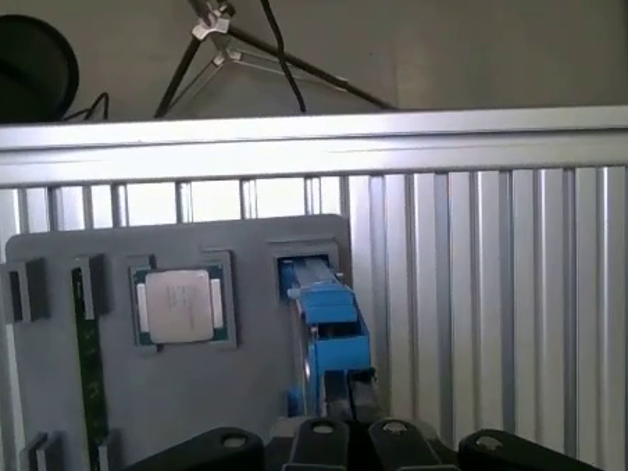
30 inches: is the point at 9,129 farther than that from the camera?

no

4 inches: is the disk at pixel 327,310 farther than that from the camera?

yes

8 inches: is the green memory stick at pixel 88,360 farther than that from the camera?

yes

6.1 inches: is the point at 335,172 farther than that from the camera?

yes

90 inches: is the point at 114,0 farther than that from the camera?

no

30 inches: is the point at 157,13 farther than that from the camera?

yes

